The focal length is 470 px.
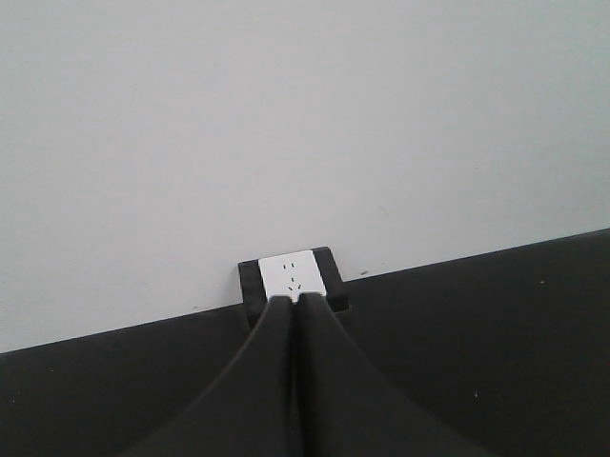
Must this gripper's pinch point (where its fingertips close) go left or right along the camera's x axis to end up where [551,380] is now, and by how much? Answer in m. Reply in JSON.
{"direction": "right", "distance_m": 0.267}

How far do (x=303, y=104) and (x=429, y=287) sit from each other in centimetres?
33.5

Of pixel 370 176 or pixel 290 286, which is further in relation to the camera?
pixel 370 176

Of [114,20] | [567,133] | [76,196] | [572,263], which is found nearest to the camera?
[114,20]

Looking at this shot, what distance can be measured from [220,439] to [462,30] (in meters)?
0.75

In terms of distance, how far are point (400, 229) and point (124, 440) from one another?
49.6 cm

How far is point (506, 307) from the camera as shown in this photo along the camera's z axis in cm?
63.5

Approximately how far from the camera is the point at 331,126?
70.0 centimetres

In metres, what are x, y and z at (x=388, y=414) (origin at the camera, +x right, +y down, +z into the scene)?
(0.013, 0.029, 0.067)

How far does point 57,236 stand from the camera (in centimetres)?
66.3

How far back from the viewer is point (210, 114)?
0.66 metres

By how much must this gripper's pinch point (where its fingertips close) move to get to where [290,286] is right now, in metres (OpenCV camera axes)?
(-0.006, 0.083, 0.561)

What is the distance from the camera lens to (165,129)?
0.65 m

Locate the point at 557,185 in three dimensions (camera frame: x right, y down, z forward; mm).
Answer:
(453, -41, 813)

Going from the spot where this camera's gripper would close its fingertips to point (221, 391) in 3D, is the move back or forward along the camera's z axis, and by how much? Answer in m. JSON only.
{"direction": "back", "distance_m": 0.046}

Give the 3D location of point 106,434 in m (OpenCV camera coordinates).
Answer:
(-0.197, 0.238, 0.497)

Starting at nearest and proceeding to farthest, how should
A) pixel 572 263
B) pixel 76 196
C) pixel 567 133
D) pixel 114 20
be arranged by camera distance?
pixel 114 20 → pixel 76 196 → pixel 572 263 → pixel 567 133

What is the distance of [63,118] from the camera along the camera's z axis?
0.62m

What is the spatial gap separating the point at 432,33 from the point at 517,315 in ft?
1.35

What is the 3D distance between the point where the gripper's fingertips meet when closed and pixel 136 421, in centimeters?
47.1

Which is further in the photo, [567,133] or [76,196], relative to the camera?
[567,133]

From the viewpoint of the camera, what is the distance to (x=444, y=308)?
65.4cm

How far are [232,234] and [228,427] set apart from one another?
65.7 cm

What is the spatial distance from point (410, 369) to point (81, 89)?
0.54 m

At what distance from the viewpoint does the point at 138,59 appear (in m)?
0.62

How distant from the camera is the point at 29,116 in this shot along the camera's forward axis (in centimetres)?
61.2
